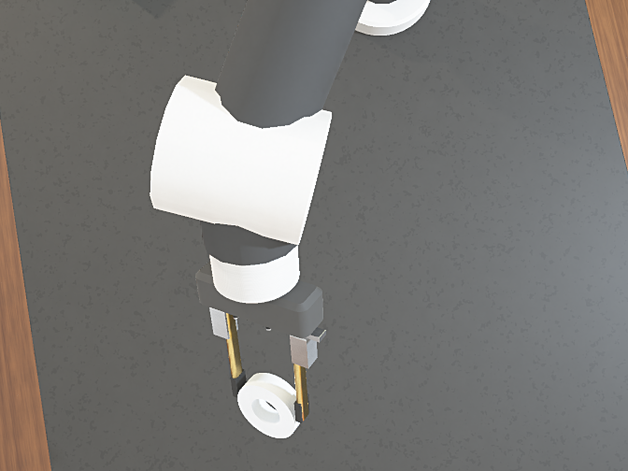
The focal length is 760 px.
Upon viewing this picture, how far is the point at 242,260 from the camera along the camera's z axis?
58.4 centimetres

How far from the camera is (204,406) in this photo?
3.000 ft

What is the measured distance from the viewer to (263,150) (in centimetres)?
53.1

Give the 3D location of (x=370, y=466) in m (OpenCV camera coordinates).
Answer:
(0.068, 0.277, 0.911)

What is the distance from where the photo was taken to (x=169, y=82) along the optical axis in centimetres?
96.5

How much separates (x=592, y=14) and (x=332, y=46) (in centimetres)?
130.0

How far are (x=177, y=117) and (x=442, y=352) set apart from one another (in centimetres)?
52.3

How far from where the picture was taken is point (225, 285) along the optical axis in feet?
2.01

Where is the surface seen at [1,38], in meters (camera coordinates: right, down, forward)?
(-0.400, -0.251, 0.966)

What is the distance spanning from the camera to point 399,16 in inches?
37.32

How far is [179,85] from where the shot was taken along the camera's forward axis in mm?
547

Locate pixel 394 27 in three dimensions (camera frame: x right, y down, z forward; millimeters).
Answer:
(101, -261, 956)

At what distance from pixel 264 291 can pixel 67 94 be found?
19.59 inches

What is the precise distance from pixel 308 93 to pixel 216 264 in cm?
16.0

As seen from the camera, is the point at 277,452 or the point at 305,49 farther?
the point at 277,452

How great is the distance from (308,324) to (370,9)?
1.597 ft

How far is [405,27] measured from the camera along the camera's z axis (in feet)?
3.18

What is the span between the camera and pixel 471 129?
968 millimetres

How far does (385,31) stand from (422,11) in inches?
2.12
